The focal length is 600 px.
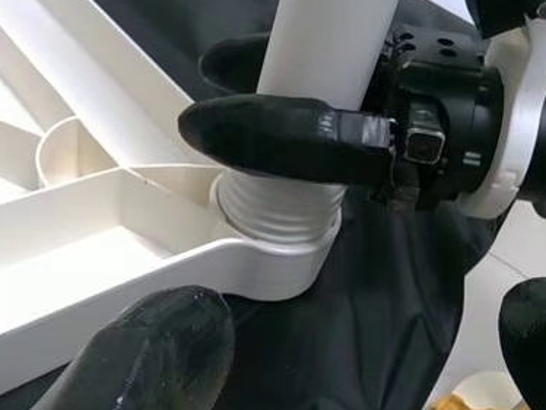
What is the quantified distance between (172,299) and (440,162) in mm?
145

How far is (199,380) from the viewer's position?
86 mm

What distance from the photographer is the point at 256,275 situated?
9.77 inches

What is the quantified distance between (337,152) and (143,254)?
103 millimetres

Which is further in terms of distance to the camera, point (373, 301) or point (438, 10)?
point (438, 10)

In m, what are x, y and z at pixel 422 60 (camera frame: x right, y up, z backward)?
(0.055, 0.052, -0.216)

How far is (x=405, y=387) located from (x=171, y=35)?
0.908 feet

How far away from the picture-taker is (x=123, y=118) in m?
0.306

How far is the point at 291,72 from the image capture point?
208 mm

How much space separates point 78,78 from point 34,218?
118 mm

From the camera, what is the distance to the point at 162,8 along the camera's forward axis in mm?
431

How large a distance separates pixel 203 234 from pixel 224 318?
160 millimetres

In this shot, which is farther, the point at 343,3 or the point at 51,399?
the point at 343,3

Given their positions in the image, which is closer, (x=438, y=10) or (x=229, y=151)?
(x=229, y=151)

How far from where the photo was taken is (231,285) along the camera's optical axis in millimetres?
251

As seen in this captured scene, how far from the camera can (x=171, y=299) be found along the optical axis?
0.296 feet

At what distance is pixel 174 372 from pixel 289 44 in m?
0.151

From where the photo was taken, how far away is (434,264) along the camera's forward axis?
317mm

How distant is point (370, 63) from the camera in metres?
0.208

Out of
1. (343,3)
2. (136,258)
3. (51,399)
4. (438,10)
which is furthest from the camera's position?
(438,10)

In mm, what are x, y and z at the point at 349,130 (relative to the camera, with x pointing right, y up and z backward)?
(26, 25, -202)

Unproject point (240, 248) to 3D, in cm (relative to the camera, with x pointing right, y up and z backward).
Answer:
(-1.3, -1.8, -23.6)

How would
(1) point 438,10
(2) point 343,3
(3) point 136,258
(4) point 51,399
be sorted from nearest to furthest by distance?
(4) point 51,399
(2) point 343,3
(3) point 136,258
(1) point 438,10
